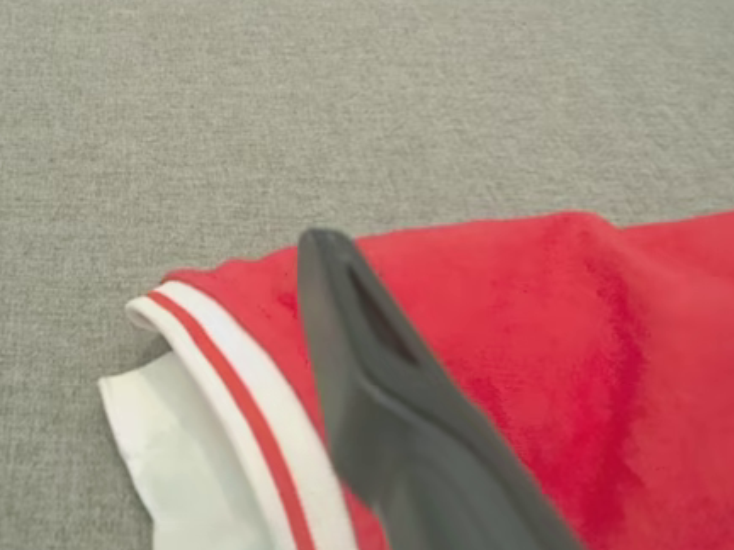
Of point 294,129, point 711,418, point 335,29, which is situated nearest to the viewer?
point 711,418

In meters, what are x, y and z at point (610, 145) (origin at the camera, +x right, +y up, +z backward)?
(0.073, 0.042, -0.287)

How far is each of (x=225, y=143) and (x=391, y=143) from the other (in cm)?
5.2

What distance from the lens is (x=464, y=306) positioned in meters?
0.183

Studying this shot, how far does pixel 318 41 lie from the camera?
1.023ft

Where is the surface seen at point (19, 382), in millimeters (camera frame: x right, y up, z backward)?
(-77, -25, -180)

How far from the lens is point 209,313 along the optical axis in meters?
0.171

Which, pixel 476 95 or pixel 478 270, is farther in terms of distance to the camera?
pixel 476 95

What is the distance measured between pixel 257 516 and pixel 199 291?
5.0cm

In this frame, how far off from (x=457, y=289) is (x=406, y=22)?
179mm

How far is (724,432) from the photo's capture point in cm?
17.0

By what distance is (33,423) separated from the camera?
17.4 centimetres

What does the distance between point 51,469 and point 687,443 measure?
0.389 ft

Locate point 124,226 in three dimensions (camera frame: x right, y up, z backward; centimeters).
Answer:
(-6.4, 1.3, -22.0)

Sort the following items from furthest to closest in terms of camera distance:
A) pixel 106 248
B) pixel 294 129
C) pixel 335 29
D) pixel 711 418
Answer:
pixel 335 29, pixel 294 129, pixel 106 248, pixel 711 418

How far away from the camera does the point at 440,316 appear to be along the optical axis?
18.0 centimetres

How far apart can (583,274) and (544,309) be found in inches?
0.51

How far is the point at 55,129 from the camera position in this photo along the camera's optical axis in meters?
0.245

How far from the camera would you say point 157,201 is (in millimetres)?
230

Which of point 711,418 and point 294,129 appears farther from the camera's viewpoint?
point 294,129

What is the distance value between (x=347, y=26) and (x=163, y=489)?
0.706ft

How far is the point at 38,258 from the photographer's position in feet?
0.675

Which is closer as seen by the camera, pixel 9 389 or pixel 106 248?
pixel 9 389
